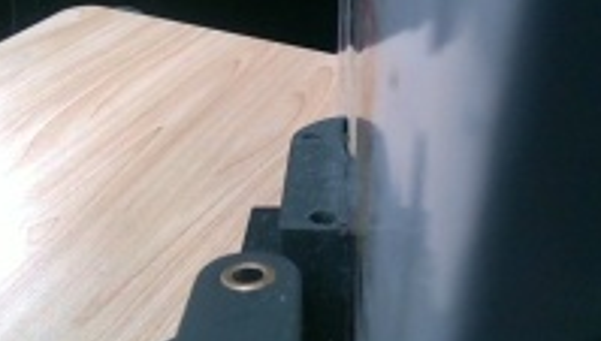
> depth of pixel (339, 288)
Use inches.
3.7in.
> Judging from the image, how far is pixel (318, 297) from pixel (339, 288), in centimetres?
0.3cm.
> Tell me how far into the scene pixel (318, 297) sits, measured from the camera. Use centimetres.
9.5cm.
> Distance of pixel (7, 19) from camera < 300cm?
Yes.
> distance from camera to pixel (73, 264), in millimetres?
312mm.
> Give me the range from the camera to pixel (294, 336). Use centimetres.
7.2cm.
